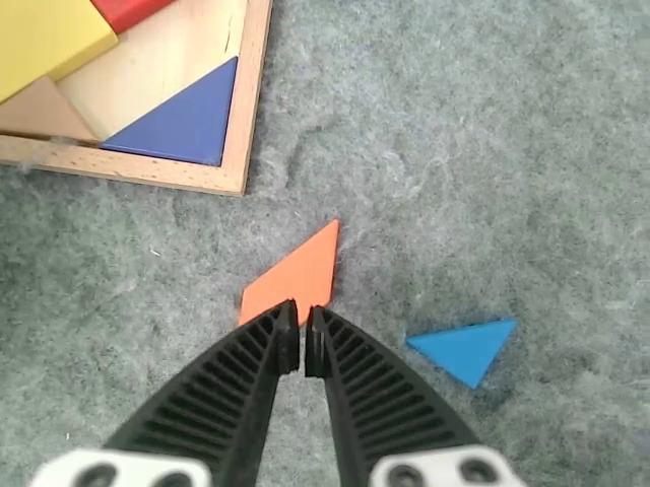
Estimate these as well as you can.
- dist the surface at 107,298 to the surface at 57,238: 0.032 meters
- camera range to the surface at 107,298: 0.185 meters
- measured depth of the surface at 63,426: 0.178 meters
